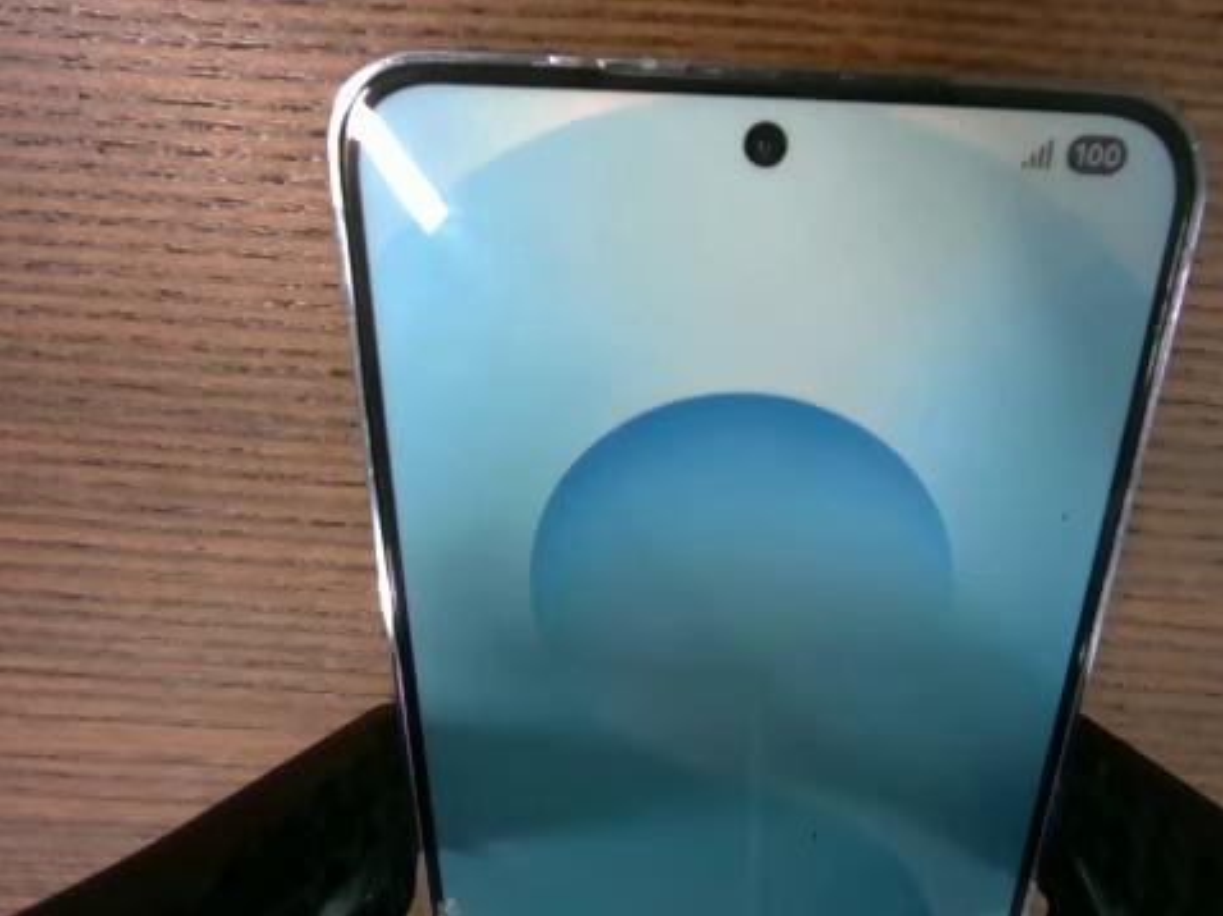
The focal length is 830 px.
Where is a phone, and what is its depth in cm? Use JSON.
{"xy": [766, 303], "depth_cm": 6.9}
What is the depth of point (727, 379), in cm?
7.2
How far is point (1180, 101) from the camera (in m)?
0.073
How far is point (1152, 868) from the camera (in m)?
0.072
